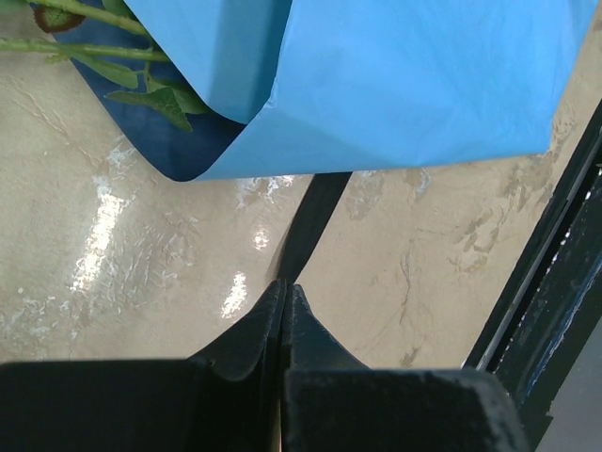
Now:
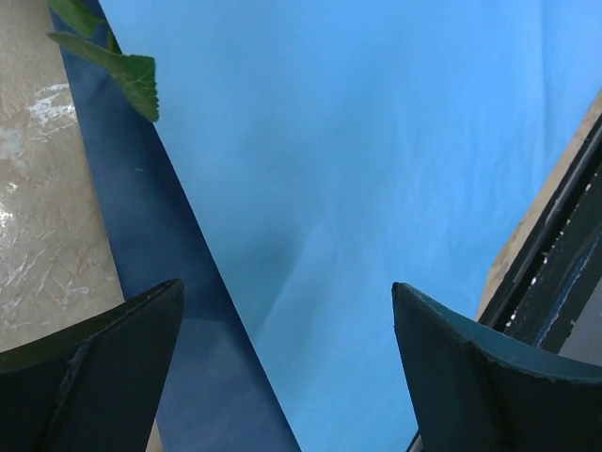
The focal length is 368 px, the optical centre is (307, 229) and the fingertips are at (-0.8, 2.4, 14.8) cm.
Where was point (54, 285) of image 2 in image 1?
[154, 275]
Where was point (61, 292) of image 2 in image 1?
[160, 279]
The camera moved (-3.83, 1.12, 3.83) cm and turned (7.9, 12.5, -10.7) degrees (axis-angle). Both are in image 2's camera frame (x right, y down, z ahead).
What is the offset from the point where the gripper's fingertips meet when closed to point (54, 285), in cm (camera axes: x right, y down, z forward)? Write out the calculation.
In image 1: (154, 275)
Lens distortion: small, but there's too little parallax to triangulate reliably
Depth ≈ 16.7 cm
Right of the camera = (x − centre x) × depth ÷ focal length = (54 − 307) × 16.7 ÷ 368 = -11.5 cm
Down from the camera = (y − centre y) × depth ÷ focal length = (285 − 229) × 16.7 ÷ 368 = 2.5 cm
Offset = (right, down, depth) − fingertips = (-11.5, 2.5, 16.7) − (-0.8, 2.4, 14.8) = (-10.7, 0.1, 1.9) cm
If I closed now, would that point be between the fingertips? no
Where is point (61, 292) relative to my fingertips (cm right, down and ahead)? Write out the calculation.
In image 1: (160, 279)
Lens distortion: small, but there's too little parallax to triangulate reliably
Depth ≈ 16.9 cm
Right of the camera = (x − centre x) × depth ÷ focal length = (61 − 307) × 16.9 ÷ 368 = -11.3 cm
Down from the camera = (y − centre y) × depth ÷ focal length = (292 − 229) × 16.9 ÷ 368 = 2.9 cm
Offset = (right, down, depth) − fingertips = (-11.3, 2.9, 16.9) − (-0.8, 2.4, 14.8) = (-10.5, 0.5, 2.1) cm
If I closed now, would that point be between the fingertips? no
